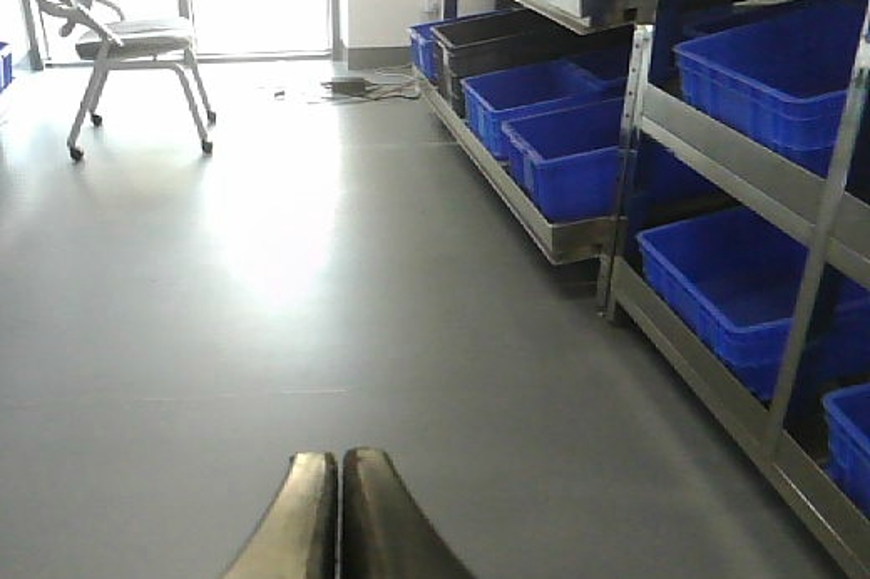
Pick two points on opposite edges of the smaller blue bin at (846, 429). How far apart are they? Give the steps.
Actual size ~ 15.4 cm
Edge pixels: (846, 389), (846, 494)
Size in the image = 494 - 389 = 105 px
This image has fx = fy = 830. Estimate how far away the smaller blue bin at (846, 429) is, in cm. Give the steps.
Distance = focal length * actual size / size in the image = 830 * 15.4 / 105 = 121.7 cm
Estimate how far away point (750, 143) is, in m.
1.347
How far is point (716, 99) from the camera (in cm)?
146.1
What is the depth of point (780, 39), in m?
1.512
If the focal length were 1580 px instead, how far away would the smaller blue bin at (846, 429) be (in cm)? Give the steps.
Distance = focal length * actual size / size in the image = 1580 * 15.4 / 105 = 231.7 cm
